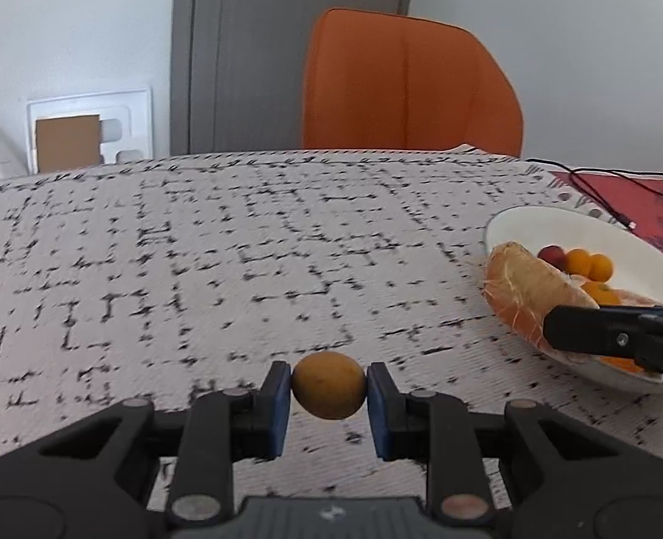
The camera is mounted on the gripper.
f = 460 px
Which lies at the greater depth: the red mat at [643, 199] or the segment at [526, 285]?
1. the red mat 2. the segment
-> 1
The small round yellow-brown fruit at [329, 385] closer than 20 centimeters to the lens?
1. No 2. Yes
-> 2
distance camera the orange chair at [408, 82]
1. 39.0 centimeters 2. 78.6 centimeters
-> 2
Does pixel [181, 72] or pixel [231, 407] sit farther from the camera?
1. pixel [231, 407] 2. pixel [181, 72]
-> 2
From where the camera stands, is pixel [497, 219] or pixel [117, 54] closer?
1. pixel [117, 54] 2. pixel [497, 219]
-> 2
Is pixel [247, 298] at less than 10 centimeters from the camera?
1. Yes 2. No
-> 2
